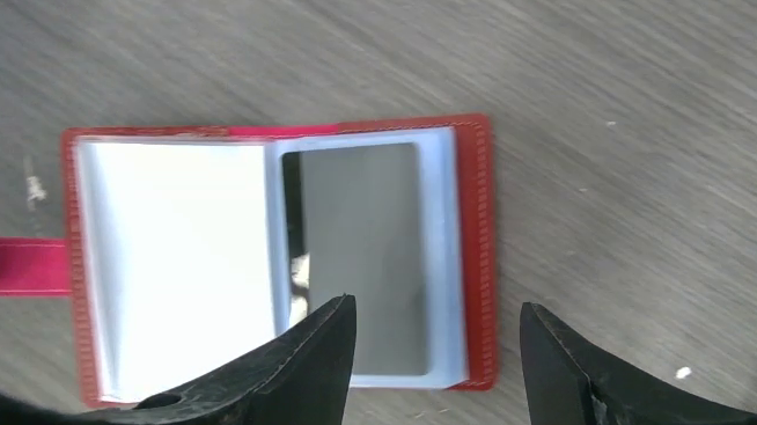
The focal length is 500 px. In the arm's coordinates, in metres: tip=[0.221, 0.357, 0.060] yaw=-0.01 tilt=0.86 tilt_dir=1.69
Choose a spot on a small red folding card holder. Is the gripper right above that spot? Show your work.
Small red folding card holder: at (42, 265)
Where the gripper would land: (448, 299)
Offset right in the image ~ -0.147 m
Offset up in the image ~ 0.013 m
Image right, in the arm's axes = (cos(yaw), sin(yaw)) = (cos(-0.01), sin(-0.01)) = (1.000, -0.010)
Image up, in the arm's axes = (-sin(yaw), cos(yaw)) = (0.010, 1.000)
Move = offset right * image right + offset up * image up = -0.147 * (1.000, -0.010) + 0.013 * (0.010, 1.000) = (-0.147, 0.014) m
Target = tip + move = (0.221, 0.357) + (-0.147, 0.014) = (0.074, 0.371) m
Length of the move = sqrt((-0.147)**2 + 0.014**2) = 0.148 m
Lined up (within 0.02 m)? 0.148 >= 0.02, so no
